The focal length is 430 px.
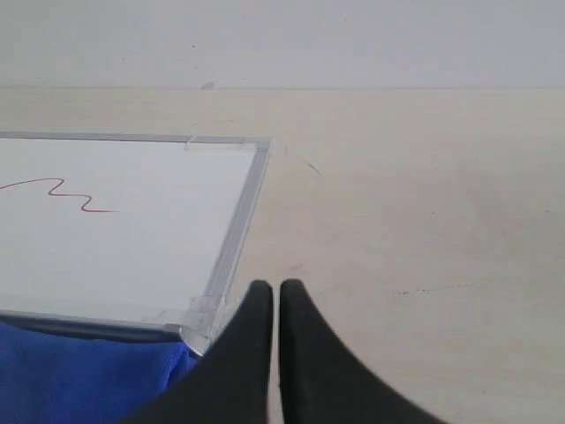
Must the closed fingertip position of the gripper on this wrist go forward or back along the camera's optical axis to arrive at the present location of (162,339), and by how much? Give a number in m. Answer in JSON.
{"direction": "forward", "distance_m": 0.169}

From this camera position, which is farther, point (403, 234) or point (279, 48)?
point (279, 48)

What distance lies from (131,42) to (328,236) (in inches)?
18.71

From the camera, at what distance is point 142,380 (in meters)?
0.26

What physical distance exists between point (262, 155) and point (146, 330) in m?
0.27

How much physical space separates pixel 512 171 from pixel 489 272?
0.16 metres

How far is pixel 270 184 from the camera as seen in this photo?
0.47m

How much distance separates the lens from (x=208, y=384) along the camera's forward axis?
0.07 meters

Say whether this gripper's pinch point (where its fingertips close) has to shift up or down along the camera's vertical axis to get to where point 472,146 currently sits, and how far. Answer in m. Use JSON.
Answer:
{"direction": "up", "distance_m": 0.088}

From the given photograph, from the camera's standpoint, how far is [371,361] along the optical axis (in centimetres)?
29.4

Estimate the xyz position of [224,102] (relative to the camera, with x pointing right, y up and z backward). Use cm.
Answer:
(-8.5, 13.6, -65.1)

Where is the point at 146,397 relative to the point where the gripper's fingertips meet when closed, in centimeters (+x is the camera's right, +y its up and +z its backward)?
(-7.6, -8.4, -12.9)

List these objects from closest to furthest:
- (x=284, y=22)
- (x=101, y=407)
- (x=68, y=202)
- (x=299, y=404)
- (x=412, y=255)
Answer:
(x=299, y=404), (x=101, y=407), (x=412, y=255), (x=68, y=202), (x=284, y=22)

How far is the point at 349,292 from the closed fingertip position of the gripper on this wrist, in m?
0.23

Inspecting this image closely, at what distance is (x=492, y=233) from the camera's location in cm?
38.9

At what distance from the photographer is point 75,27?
0.67m

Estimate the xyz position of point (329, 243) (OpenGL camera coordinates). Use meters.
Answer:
(0.043, -0.044, -0.390)

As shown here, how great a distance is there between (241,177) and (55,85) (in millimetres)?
452

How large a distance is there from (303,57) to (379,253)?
378 millimetres

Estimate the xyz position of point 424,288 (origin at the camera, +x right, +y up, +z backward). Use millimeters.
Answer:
(112, -74, -343)

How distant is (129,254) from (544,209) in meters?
0.39

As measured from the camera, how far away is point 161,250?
39.2cm

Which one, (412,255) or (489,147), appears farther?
(489,147)

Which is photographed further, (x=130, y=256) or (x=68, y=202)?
(x=68, y=202)

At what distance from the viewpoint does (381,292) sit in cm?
34.1

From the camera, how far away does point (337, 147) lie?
0.53 m

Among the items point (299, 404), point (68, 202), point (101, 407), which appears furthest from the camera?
point (68, 202)
